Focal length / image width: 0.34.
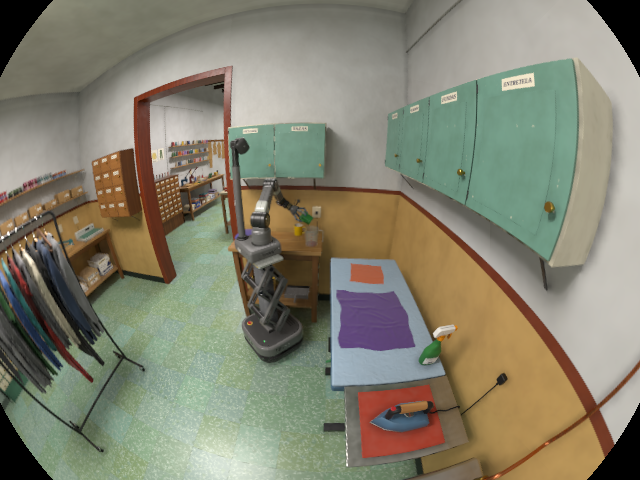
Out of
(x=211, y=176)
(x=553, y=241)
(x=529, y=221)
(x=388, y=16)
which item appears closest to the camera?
(x=553, y=241)

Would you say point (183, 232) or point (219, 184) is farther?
point (219, 184)

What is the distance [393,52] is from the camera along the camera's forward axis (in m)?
1.303

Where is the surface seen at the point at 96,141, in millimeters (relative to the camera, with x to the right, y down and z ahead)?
(-3051, -1344, 1579)

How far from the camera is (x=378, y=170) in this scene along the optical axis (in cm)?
178.8

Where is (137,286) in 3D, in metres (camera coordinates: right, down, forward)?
(-2.642, 0.673, 2.300)

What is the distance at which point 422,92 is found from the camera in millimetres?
1197

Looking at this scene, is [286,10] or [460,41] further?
[286,10]

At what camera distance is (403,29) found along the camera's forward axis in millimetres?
1176

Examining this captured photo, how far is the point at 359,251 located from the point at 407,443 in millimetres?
1778

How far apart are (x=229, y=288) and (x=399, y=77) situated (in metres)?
2.935

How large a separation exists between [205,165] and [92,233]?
458.9 centimetres

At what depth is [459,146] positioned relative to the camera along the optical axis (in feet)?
1.876

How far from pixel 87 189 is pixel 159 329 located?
2.543m

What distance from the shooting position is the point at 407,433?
48.6 centimetres

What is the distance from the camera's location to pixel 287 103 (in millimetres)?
1563

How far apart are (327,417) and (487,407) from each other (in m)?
1.113

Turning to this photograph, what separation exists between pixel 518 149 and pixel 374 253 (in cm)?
185.6

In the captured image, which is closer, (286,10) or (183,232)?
(286,10)

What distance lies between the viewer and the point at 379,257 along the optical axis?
2156 millimetres

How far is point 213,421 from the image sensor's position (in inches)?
41.08

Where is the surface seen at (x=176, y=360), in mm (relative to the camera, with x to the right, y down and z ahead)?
(-1317, 1106, 1463)

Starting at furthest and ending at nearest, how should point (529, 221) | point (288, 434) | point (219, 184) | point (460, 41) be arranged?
point (219, 184) > point (288, 434) > point (460, 41) > point (529, 221)
